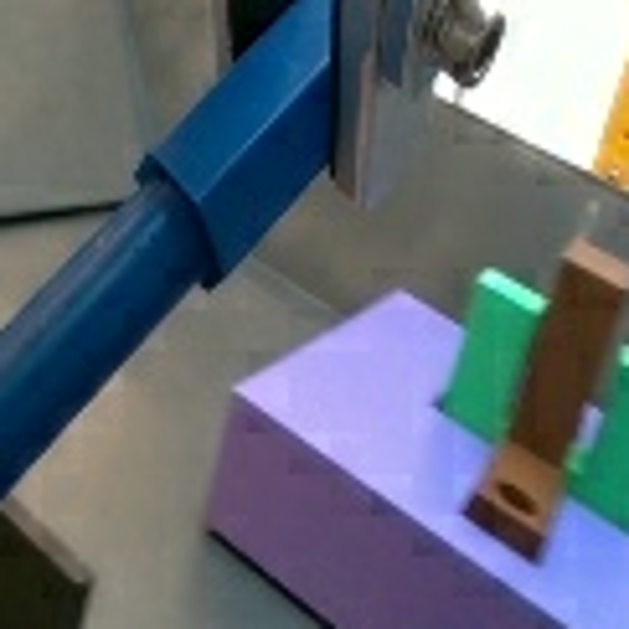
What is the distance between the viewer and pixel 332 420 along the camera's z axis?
35.4 cm

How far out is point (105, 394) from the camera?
16.35 inches

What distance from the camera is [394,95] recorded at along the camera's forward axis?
0.117m

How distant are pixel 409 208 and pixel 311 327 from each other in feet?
0.348

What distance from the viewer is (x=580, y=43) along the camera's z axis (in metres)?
0.755

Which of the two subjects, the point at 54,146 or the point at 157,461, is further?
the point at 54,146

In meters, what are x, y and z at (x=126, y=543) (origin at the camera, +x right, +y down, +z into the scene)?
(-0.078, 0.071, 0.332)

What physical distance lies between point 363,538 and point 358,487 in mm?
16

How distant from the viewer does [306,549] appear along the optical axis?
0.337 m

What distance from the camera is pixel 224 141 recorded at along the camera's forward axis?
116 mm

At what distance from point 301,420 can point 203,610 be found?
71 mm

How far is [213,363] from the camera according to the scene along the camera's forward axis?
0.493 m

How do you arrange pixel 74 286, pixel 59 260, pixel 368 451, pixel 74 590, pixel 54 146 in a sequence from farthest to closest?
pixel 54 146
pixel 59 260
pixel 368 451
pixel 74 590
pixel 74 286

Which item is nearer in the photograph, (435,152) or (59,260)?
(59,260)

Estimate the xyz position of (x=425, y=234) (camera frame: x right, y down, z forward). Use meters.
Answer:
(0.084, -0.046, 0.622)

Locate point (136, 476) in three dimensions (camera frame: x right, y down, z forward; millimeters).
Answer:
(-83, 56, 372)

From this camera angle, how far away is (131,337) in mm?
113

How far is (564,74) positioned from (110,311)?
721 mm

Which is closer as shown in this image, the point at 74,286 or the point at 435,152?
the point at 74,286

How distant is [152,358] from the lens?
465 millimetres

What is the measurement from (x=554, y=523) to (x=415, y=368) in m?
0.108

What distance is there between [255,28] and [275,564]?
24.1cm

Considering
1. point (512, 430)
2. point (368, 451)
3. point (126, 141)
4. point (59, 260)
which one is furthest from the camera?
point (126, 141)
